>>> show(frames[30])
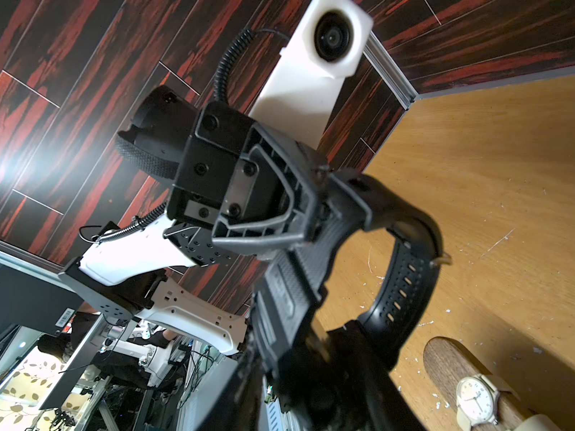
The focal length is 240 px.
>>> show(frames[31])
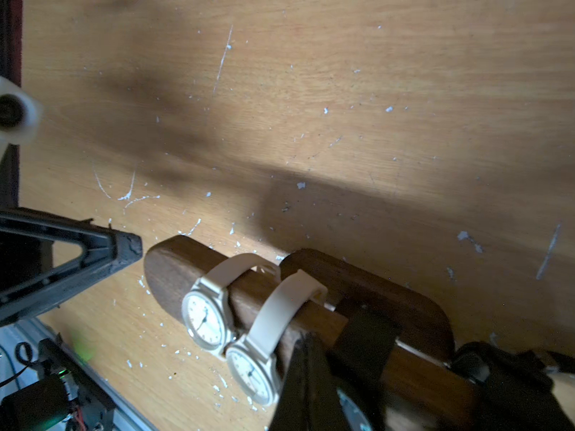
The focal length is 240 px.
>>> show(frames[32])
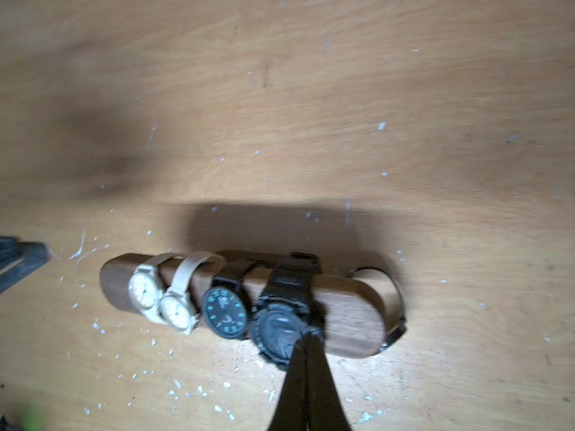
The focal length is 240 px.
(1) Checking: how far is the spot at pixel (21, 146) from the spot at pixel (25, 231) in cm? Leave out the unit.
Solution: 13.5
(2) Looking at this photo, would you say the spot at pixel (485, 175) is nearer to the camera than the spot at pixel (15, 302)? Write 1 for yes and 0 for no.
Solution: 1
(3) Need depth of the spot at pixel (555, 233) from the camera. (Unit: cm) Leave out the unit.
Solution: 18.4
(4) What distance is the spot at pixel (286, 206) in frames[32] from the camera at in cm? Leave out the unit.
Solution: 26.4
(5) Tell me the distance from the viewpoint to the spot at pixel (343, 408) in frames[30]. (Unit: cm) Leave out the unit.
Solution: 7.0
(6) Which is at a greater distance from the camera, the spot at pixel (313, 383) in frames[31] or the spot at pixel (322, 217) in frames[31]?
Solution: spot at pixel (322, 217) in frames[31]
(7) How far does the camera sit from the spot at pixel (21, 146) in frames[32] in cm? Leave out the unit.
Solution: 42.8
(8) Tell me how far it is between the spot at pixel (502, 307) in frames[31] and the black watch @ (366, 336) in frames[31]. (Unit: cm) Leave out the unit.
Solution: 10.5
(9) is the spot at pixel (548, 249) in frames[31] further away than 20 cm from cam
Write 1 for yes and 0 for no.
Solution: 0
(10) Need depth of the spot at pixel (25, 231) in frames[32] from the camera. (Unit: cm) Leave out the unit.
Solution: 41.4
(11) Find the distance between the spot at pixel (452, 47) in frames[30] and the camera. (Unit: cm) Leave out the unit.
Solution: 52.4
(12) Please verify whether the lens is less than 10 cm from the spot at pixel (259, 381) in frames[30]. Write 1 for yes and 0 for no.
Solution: 1
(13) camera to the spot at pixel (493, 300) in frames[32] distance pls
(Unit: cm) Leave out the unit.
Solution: 19.7
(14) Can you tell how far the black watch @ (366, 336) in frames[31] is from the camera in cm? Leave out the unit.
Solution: 9.8
